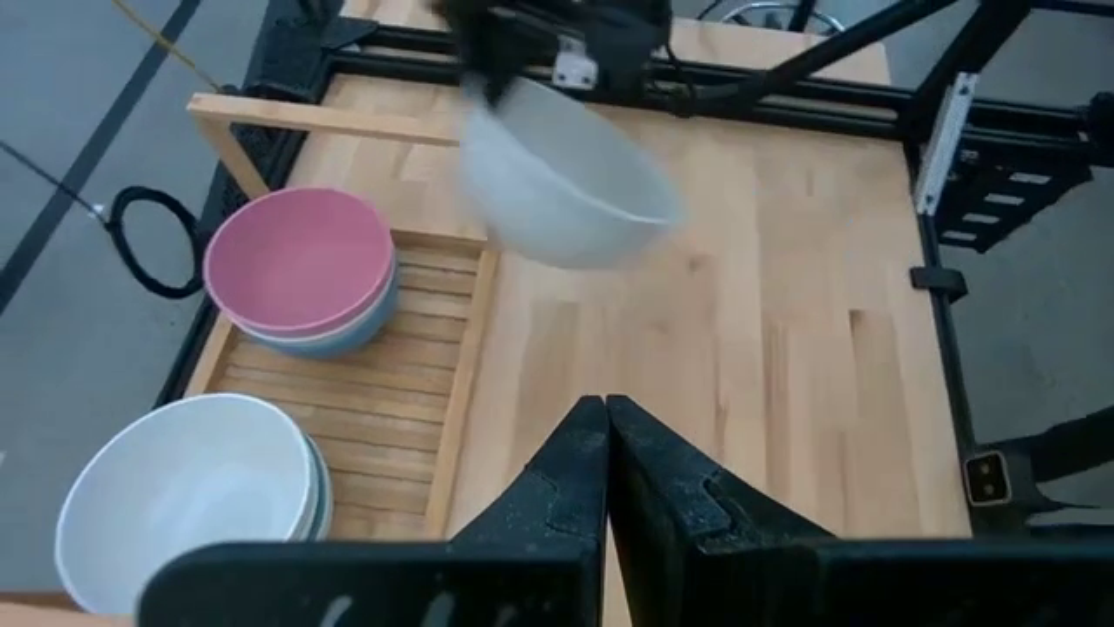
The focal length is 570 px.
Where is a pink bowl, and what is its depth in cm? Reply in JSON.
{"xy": [300, 253], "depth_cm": 49.8}
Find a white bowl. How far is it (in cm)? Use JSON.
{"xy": [195, 481], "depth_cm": 41.6}
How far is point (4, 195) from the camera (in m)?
1.562
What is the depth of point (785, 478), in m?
0.515
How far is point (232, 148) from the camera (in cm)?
50.3
